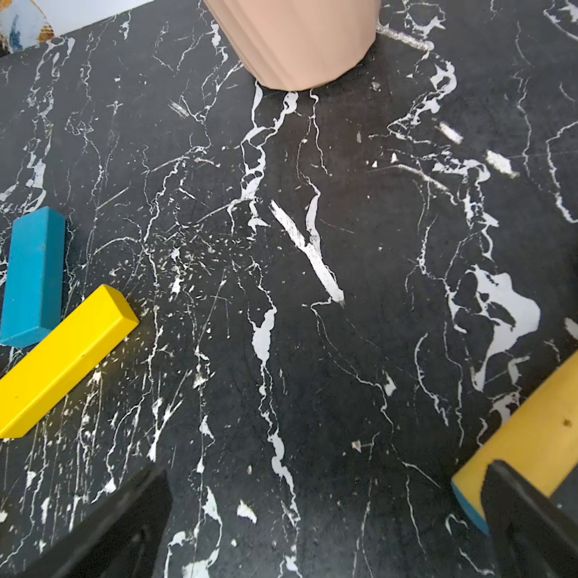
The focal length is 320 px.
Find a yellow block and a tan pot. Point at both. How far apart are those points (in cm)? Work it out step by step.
Yellow block: at (40, 380), depth ≈ 18.3 cm
Tan pot: at (300, 43), depth ≈ 19.8 cm
Offset across the image ≈ 23.8 cm
Depth offset = 19.8 - 18.3 = 1.5 cm
Total distance = √(offset across the image² + depth offset²) = √(23.8² + 1.5²) = 23.8 cm
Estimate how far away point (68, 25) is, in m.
0.354
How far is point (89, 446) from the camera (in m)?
0.180
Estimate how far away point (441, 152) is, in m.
0.195
